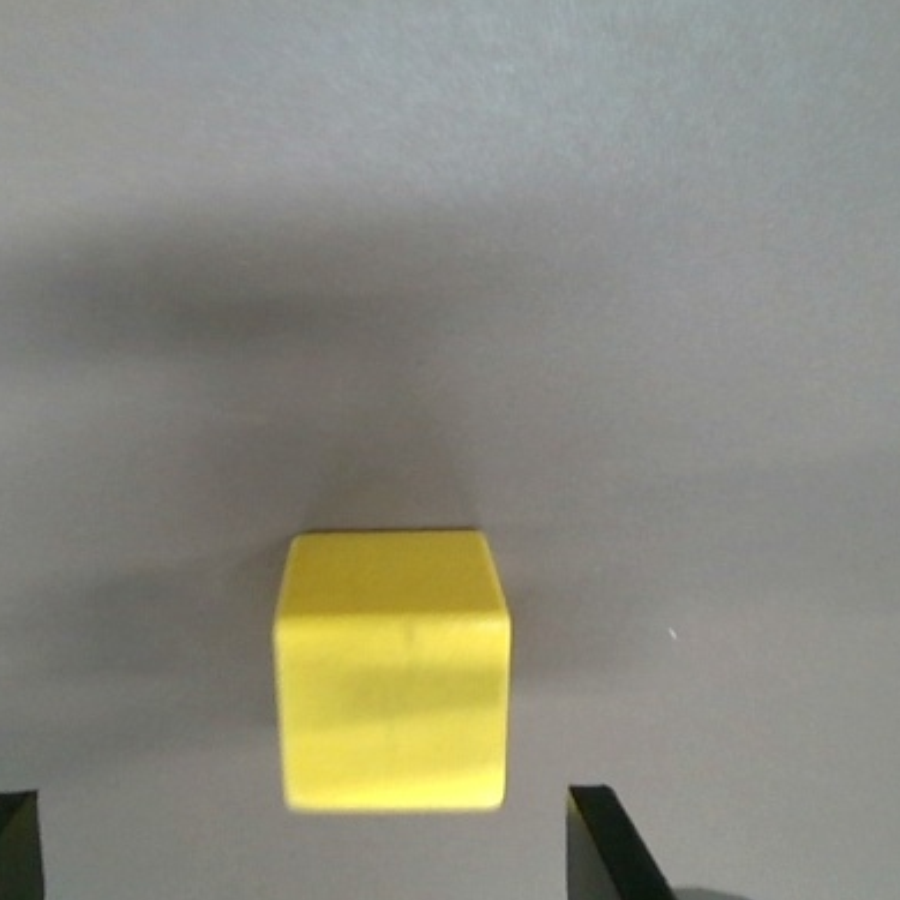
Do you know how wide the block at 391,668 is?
0.050 m
